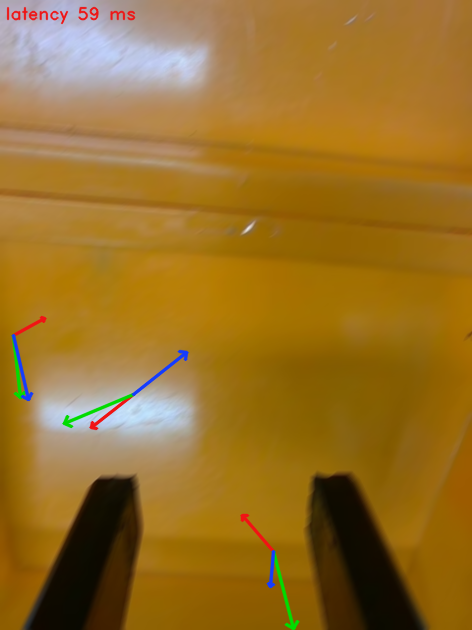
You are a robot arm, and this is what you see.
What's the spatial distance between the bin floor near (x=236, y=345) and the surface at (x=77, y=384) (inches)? The distance is about 3.8 inches.
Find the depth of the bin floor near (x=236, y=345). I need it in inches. Close to 8.5 inches.
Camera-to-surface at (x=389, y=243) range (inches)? The surface at (x=389, y=243) sits about 5.2 inches away.
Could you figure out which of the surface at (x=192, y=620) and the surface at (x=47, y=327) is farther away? The surface at (x=192, y=620) lies farther out.
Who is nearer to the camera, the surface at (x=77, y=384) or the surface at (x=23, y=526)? Closer: the surface at (x=77, y=384)
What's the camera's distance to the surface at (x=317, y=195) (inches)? Close to 4.9 inches.
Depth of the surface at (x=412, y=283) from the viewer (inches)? Close to 8.0 inches.
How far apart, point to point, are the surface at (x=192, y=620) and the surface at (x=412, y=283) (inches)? 11.1 inches or so.
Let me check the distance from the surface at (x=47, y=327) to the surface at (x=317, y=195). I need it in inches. My estimate is 6.3 inches.
